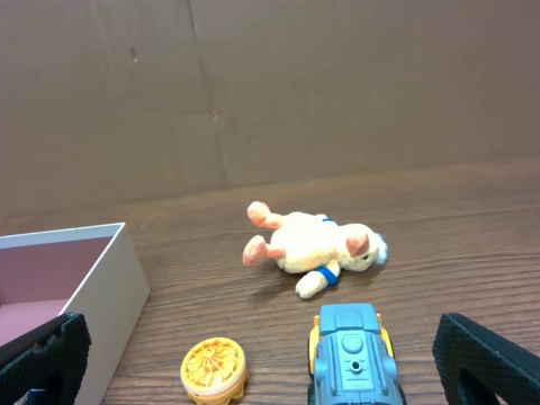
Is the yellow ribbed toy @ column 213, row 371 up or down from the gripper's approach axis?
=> Down
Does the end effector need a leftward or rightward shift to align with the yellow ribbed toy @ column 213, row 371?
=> Left
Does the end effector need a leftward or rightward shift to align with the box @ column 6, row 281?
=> Left
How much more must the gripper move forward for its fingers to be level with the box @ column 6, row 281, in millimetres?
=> About 268 mm
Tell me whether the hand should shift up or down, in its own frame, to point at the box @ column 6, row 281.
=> Down
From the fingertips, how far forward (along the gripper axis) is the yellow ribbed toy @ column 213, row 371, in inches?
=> About 5.1 in
